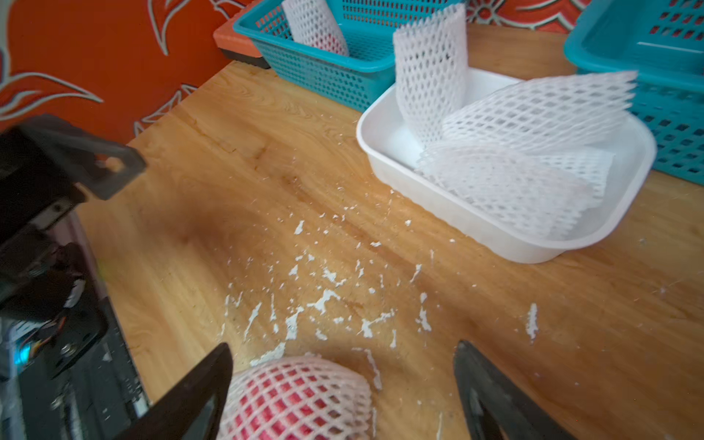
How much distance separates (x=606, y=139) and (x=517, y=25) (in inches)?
13.82

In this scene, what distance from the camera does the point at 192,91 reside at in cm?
58.2

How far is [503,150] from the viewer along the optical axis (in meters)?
0.223

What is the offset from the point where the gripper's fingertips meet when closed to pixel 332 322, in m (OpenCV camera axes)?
(-0.013, 0.053, 0.159)

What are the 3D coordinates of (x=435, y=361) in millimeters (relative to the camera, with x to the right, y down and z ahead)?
(81, 121, 217)

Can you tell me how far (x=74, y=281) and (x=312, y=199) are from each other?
0.340 meters

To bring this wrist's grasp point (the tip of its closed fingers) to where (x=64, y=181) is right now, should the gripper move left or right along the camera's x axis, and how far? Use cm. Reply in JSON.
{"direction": "left", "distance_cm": 21.5}

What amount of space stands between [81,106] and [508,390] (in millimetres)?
763

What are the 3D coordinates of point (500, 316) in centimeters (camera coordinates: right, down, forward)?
(14.2, 8.7, 22.3)

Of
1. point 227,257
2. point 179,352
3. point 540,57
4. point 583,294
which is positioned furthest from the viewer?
point 540,57

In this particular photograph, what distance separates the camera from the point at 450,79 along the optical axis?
0.262m

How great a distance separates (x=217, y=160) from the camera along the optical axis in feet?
1.412

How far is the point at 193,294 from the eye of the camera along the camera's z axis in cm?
30.7

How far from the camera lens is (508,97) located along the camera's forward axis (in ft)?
0.752

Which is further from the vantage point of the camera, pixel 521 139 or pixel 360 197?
pixel 360 197

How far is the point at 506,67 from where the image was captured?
15.07 inches

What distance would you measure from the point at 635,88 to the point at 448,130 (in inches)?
5.81

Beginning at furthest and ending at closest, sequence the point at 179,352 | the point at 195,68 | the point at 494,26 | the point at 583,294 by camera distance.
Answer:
the point at 195,68
the point at 494,26
the point at 179,352
the point at 583,294

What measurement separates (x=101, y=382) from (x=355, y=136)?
42.6 centimetres

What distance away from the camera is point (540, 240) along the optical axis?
0.186 m

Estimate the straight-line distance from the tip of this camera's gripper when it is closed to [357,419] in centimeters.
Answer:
10.8

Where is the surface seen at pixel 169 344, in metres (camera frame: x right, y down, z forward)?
(-0.200, 0.138, 0.281)

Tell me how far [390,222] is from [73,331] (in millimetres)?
418

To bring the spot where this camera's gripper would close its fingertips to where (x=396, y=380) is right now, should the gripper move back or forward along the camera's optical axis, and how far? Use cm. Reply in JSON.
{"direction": "forward", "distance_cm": 12.2}

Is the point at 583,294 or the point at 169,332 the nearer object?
the point at 583,294

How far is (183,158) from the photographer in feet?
1.500

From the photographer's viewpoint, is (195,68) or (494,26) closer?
(494,26)
